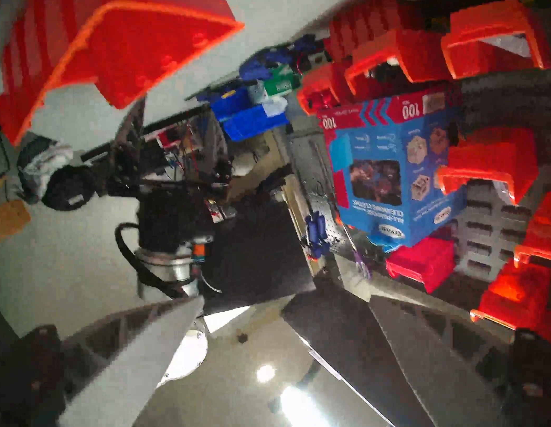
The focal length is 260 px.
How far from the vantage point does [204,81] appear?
1.900 feet

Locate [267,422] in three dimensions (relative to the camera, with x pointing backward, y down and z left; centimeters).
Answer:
(-187.2, 174.4, 8.1)

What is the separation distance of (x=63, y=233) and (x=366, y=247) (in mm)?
2759

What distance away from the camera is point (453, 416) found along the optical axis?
5.7 centimetres

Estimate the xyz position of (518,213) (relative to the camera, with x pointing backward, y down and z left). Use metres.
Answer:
(-0.392, -0.007, -0.445)

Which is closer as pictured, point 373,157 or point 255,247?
point 373,157

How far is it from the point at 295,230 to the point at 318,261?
1.463ft

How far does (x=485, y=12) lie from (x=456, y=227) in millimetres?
457

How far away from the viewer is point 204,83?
0.59 m

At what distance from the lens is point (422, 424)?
51.5 centimetres

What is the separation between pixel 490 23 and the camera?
7.42 inches

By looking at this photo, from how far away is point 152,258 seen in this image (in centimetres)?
28.8

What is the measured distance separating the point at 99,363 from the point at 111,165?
0.24m

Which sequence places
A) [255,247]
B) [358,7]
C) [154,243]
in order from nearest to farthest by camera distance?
[154,243]
[358,7]
[255,247]

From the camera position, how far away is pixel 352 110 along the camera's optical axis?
0.40m

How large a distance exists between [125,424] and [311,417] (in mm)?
1012

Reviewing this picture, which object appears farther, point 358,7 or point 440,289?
point 440,289

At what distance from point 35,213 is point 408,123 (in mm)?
3033

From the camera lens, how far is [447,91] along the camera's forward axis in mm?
365

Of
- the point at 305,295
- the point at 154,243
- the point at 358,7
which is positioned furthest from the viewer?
the point at 305,295

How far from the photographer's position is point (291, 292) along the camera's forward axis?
3.081 ft

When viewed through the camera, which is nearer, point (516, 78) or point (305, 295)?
point (516, 78)

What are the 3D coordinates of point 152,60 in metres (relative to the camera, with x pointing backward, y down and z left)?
(-0.178, -0.113, 0.091)
